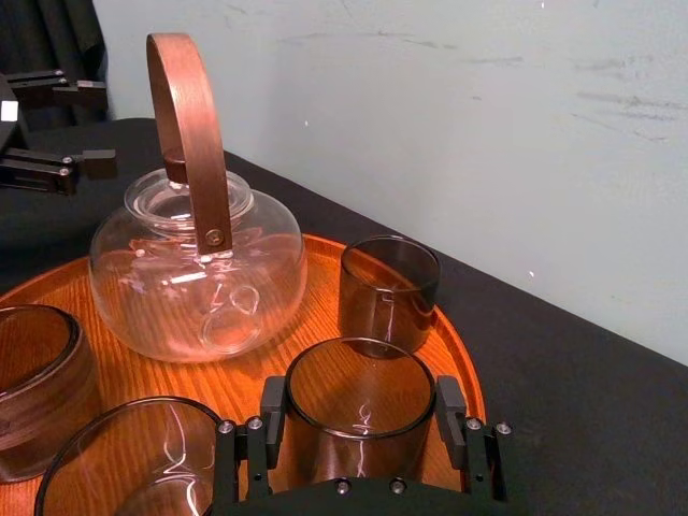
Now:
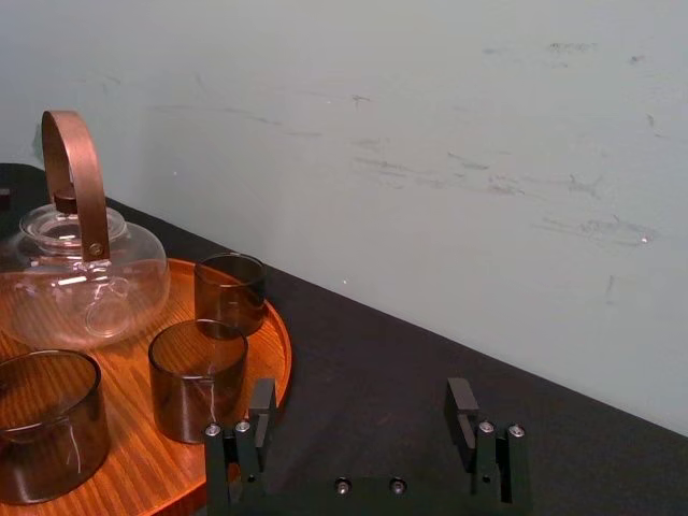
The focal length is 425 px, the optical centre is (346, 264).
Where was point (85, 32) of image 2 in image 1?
out of view
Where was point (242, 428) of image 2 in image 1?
on the gripper
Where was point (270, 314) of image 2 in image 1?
[438, 323]
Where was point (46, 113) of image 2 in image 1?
[149, 38]
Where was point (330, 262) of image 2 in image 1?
[513, 246]
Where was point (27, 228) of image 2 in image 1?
[133, 204]
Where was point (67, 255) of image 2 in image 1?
[180, 242]
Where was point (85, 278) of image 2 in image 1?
[202, 275]
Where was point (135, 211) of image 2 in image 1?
[262, 170]
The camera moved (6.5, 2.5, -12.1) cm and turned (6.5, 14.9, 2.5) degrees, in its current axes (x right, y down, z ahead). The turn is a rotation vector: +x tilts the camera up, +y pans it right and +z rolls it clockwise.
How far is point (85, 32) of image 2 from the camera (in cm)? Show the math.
In image 1: out of view, so can't triangulate
Depth ≈ 61.4 cm
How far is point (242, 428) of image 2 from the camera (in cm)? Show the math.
In image 1: it moves with the camera, so can't triangulate
Depth ≈ 15.2 cm
